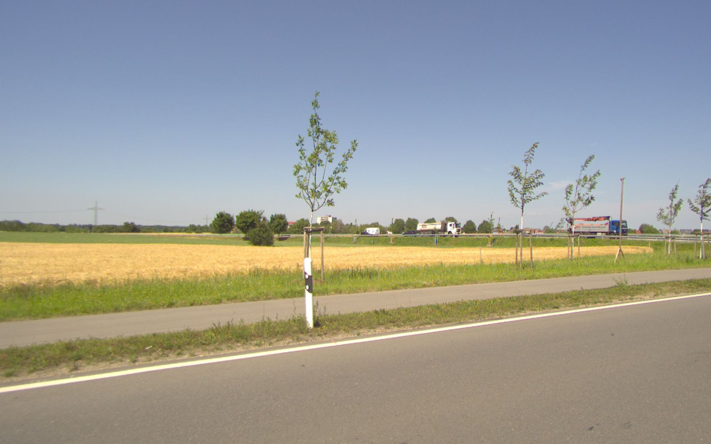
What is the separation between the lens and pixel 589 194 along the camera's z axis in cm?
2702

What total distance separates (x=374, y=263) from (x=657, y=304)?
12.6m

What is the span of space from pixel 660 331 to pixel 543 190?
1367 cm

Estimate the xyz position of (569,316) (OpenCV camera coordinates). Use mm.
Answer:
(3530, 1502, 6927)

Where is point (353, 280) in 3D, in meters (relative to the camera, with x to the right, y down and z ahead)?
(-0.06, 1.81, 13.75)

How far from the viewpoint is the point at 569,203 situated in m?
27.5

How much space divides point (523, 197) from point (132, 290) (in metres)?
15.5

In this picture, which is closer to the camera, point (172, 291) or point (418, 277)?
point (172, 291)

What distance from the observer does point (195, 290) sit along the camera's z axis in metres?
11.7

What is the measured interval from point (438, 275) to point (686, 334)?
969cm

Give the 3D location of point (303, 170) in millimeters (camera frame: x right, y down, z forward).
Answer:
(-1807, -1732, 14849)

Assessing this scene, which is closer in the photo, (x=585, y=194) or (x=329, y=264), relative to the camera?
(x=329, y=264)

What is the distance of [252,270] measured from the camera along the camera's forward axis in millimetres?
15716

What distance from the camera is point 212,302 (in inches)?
390

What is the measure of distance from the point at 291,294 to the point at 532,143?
1350 cm

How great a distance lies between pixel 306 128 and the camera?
14.3 metres

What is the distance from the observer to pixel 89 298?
34.1 feet

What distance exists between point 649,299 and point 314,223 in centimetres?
955

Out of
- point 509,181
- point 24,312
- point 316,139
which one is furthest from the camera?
point 509,181

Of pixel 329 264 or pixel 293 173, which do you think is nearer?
pixel 293 173

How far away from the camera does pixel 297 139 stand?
46.3ft

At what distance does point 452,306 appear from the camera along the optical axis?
7.93 m

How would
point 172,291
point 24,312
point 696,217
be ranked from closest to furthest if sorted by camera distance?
point 24,312 < point 172,291 < point 696,217
